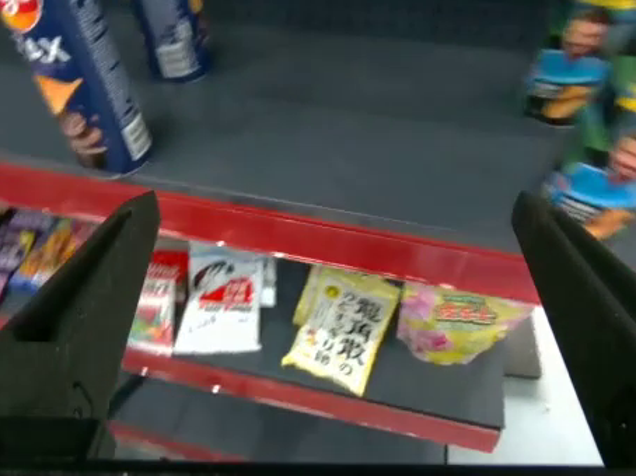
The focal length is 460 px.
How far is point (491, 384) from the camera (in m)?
0.713
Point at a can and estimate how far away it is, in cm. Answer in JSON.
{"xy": [45, 2], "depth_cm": 26.9}
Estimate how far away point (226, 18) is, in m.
0.579
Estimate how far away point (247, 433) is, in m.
1.044
